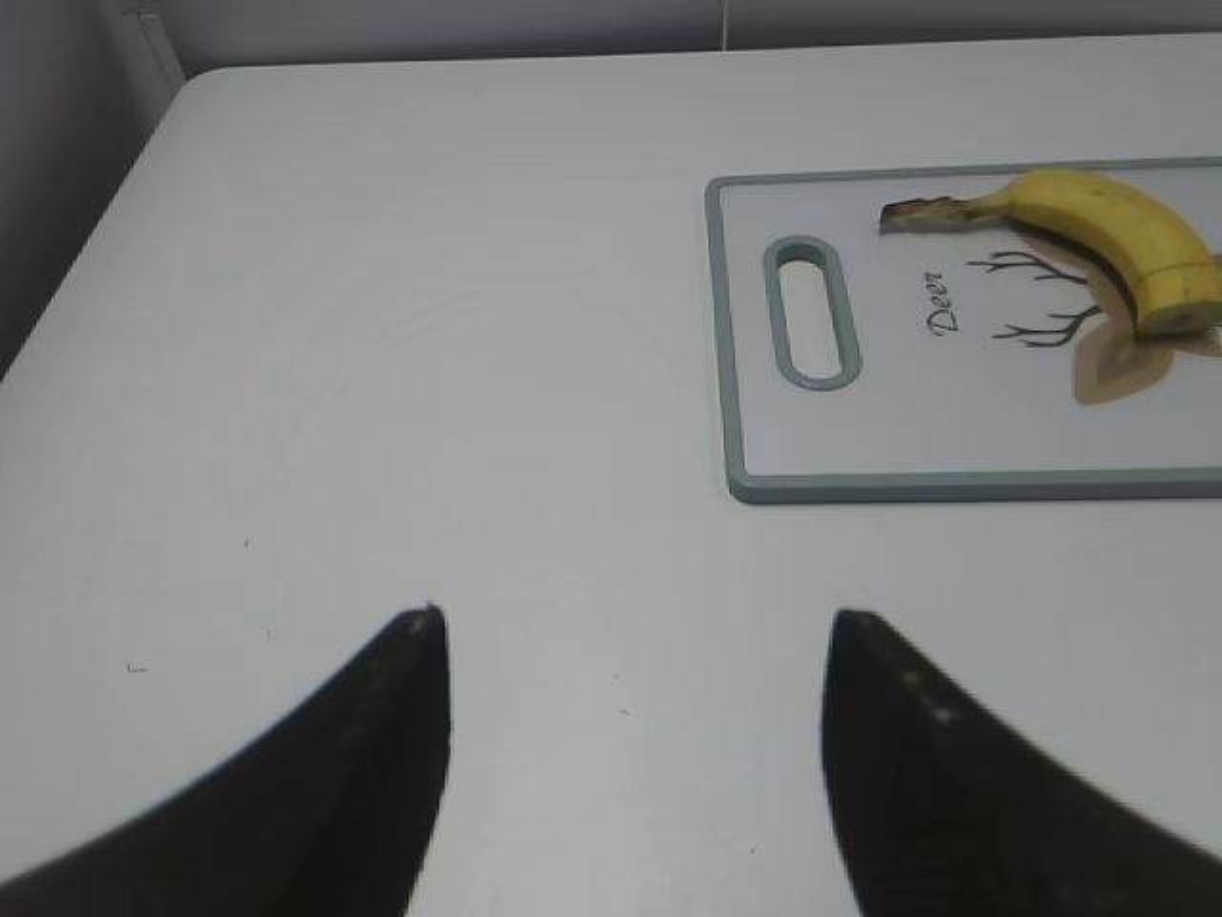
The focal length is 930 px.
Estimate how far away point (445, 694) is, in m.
0.116
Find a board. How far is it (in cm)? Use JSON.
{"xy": [995, 381], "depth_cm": 43.5}
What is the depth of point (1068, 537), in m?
0.385
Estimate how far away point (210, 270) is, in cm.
53.0
